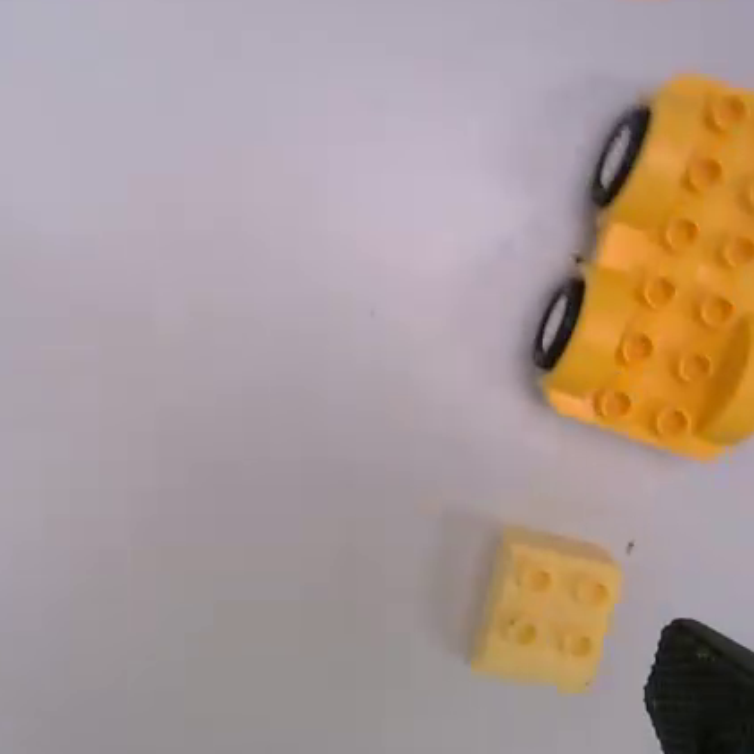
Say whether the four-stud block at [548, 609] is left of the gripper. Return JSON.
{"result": false}

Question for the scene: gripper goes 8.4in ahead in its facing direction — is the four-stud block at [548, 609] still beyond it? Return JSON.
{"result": false}

